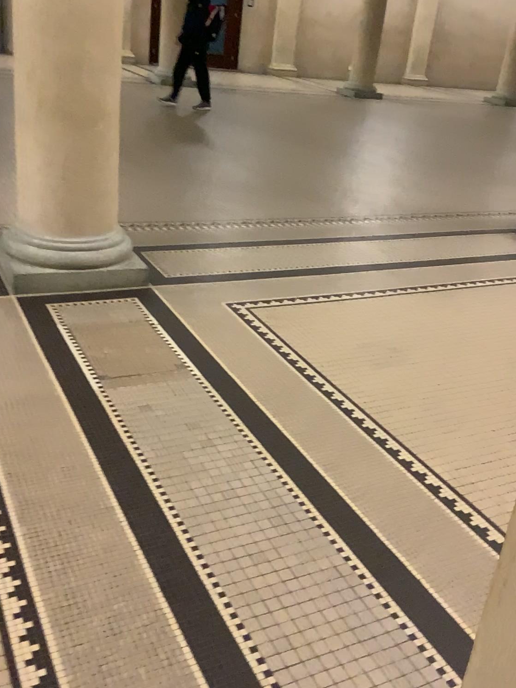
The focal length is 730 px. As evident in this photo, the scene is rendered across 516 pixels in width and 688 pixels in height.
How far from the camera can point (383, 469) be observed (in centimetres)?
271

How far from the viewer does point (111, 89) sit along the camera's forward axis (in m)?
3.74

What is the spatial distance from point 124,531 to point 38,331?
58.9 inches

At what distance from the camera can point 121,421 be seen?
281cm

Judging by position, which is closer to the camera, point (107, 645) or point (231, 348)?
point (107, 645)

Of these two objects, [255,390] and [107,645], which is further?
[255,390]

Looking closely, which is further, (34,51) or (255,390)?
(34,51)

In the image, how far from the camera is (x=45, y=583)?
201cm

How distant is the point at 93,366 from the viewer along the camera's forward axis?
10.5 ft

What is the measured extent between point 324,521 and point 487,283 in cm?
281

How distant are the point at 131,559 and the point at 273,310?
208cm

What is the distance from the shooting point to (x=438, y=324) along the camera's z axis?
4031mm

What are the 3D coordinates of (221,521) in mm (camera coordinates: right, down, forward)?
(-116, 561, 2346)

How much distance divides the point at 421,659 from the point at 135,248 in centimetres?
327

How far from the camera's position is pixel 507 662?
98 centimetres

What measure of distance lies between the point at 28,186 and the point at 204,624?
273cm

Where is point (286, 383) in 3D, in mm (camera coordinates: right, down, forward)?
(128, 173, 3246)

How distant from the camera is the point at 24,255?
3904 millimetres

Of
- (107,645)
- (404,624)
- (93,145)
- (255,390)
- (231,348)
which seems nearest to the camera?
(107,645)

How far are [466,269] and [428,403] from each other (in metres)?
1.99

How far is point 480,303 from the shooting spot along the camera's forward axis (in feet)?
14.4

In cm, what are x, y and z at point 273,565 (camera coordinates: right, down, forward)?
(5, 65, 218)

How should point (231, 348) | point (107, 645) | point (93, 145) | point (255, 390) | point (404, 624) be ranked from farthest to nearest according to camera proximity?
point (93, 145), point (231, 348), point (255, 390), point (404, 624), point (107, 645)
